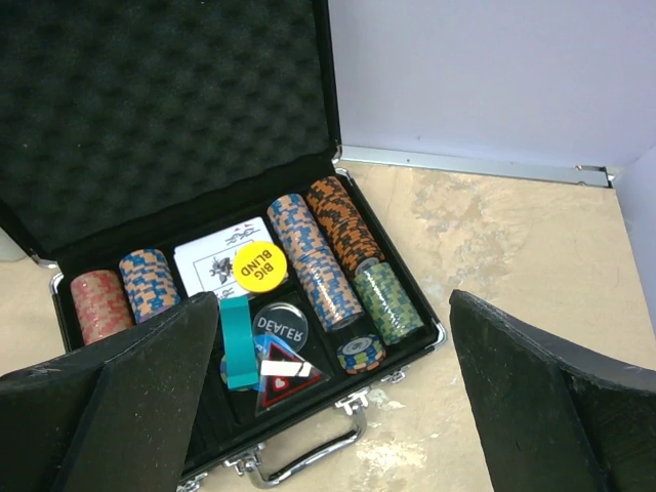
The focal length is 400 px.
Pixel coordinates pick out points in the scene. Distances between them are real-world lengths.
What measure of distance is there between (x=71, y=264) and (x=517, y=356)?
1.248 feet

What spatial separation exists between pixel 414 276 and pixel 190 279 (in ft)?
0.72

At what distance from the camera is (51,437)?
6.3 centimetres

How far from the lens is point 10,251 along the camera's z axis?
0.38 m

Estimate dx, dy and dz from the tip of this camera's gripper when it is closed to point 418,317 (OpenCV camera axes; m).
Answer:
(0.074, 0.039, 0.206)

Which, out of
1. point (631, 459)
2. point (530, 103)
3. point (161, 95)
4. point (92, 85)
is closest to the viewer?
point (631, 459)

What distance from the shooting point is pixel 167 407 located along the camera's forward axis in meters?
0.11

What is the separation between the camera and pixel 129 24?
0.28 metres

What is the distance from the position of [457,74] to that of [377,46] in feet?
0.28

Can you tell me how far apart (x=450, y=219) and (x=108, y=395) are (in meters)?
0.41

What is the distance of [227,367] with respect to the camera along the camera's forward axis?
34.4 cm

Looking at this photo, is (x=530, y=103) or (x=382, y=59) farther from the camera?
(x=530, y=103)

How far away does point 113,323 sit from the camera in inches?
13.13

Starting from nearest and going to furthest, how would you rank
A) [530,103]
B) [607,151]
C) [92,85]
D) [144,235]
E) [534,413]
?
[534,413]
[92,85]
[144,235]
[530,103]
[607,151]

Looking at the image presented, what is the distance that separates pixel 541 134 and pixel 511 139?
0.107ft

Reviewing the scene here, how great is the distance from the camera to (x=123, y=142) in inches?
12.91

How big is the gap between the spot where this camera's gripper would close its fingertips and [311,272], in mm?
215

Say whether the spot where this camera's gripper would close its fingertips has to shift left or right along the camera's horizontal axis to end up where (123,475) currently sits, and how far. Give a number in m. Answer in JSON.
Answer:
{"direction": "left", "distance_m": 0.044}

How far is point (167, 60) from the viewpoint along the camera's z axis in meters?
0.30

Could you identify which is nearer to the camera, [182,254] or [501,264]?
[182,254]

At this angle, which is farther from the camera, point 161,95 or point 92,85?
point 161,95

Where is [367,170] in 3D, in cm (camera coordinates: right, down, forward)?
(3.6, -9.5, 47.0)

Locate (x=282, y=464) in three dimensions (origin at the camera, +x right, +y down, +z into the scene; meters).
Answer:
(-0.045, 0.178, 0.335)

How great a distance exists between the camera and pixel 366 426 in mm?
353

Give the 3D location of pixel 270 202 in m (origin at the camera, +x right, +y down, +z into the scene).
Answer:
(-0.065, -0.049, 0.400)

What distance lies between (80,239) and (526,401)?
0.39 meters

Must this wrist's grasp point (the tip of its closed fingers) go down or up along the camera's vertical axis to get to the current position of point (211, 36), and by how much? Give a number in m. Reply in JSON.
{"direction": "up", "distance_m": 0.184}
